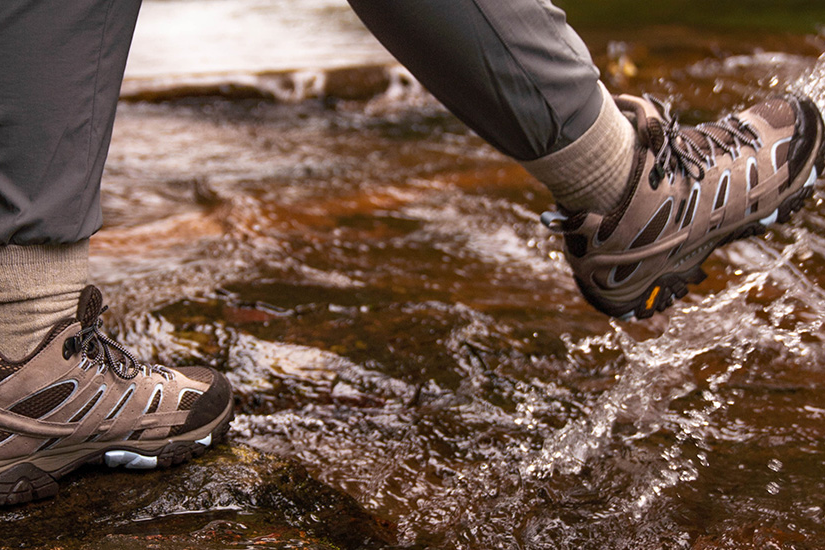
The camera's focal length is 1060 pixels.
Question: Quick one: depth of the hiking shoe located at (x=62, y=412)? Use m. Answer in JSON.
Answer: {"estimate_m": 0.97}

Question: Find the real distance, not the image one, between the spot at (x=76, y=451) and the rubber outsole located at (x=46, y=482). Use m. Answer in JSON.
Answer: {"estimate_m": 0.04}

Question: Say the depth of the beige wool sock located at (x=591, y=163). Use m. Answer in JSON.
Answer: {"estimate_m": 0.98}

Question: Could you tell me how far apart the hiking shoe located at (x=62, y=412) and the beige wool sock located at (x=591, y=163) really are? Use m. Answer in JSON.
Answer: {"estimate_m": 0.53}

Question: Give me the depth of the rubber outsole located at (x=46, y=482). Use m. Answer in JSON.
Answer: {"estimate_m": 0.98}

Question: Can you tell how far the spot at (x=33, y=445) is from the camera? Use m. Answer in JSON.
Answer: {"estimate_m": 0.97}

